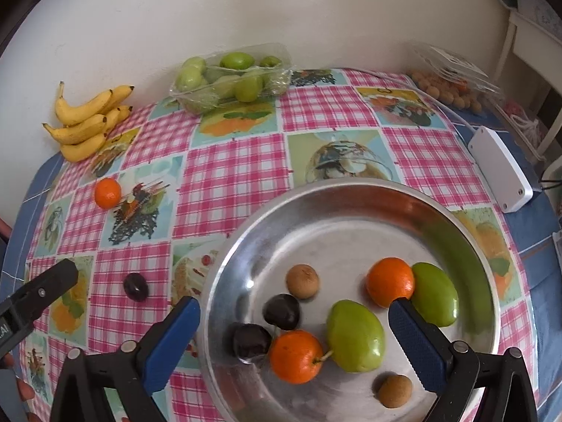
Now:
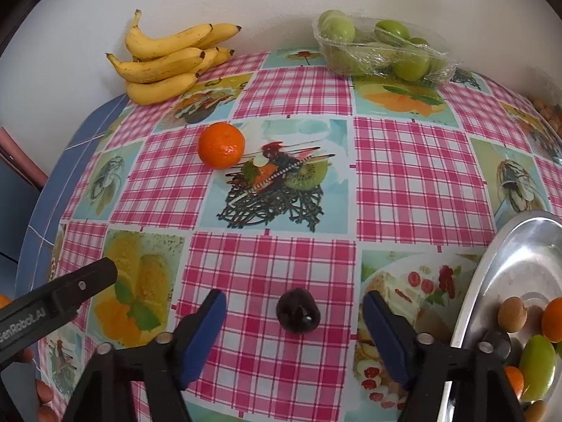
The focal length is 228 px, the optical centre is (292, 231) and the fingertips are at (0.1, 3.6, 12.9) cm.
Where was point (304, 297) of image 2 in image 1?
[133, 276]
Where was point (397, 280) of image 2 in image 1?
[194, 262]
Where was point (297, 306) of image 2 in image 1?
[129, 282]
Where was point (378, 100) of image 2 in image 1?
[209, 130]
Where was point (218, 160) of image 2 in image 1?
[105, 204]
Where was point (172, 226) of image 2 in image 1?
[87, 250]
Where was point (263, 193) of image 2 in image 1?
[130, 220]
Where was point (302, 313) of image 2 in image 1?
[131, 285]
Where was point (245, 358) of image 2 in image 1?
[119, 323]
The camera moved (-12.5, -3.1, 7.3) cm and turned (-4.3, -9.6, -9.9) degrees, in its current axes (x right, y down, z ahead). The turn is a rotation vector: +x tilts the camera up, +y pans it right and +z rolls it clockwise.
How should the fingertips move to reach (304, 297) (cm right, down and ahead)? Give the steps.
Same point in image 1: (133, 276)
Lens distortion: too large to triangulate
Estimated depth ~ 12.0 cm
Right of the camera = (x - centre x) * depth / focal length = (304 - 292) * 12.0 / 228 = 0.6 cm
Down from the camera = (y - centre y) * depth / focal length = (297 - 231) * 12.0 / 228 = 3.5 cm
From the fingertips = (right, down, depth) - fingertips = (0.6, 3.5, 12.0) - (0.1, 3.6, 12.9) = (0.5, -0.1, -0.9) cm
Would the fingertips close on that exact spot? yes
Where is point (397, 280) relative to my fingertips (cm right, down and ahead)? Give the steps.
Same point in image 1: (194, 262)
Lens distortion: too large to triangulate
Estimated depth ~ 13.3 cm
Right of the camera ~ 6.7 cm
Down from the camera ~ 3.1 cm
From the fingertips = (right, down, depth) - fingertips = (6.7, 3.1, 13.3) - (0.1, 3.6, 12.9) = (6.6, -0.5, 0.4) cm
Would the fingertips close on that exact spot? no
